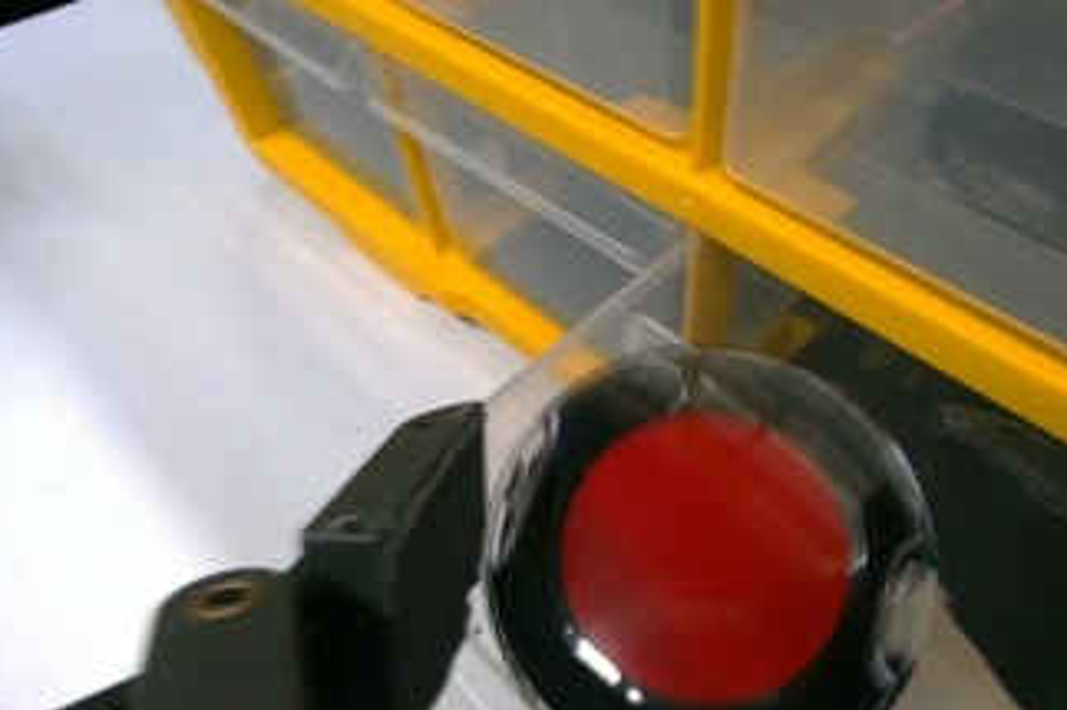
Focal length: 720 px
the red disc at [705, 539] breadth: 3 centimeters
